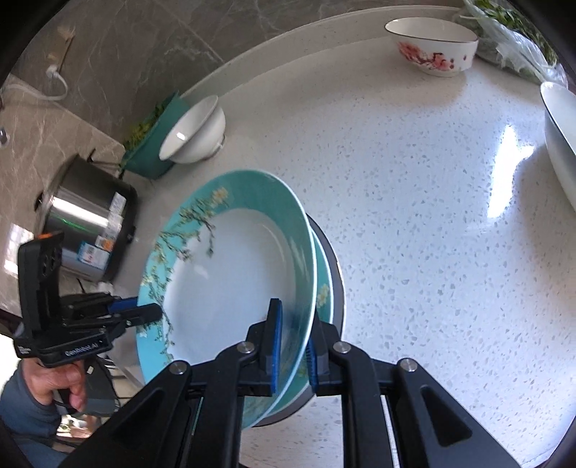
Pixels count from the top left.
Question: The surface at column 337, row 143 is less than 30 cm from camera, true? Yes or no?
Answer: yes

